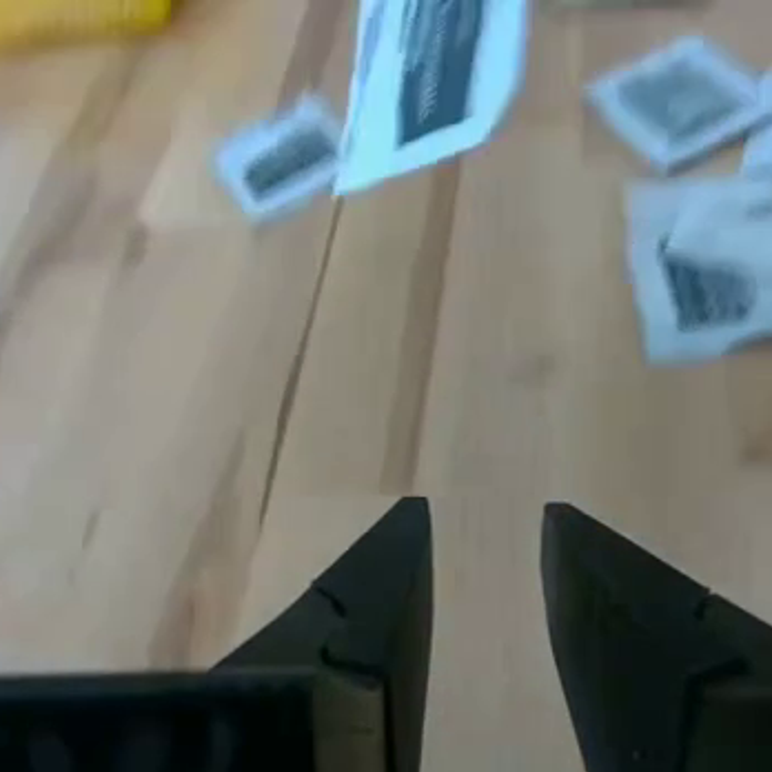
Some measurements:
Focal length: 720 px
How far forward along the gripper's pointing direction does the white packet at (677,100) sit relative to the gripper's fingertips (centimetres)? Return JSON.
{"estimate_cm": 19.0}
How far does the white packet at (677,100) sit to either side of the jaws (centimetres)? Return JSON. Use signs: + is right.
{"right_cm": 8.2}
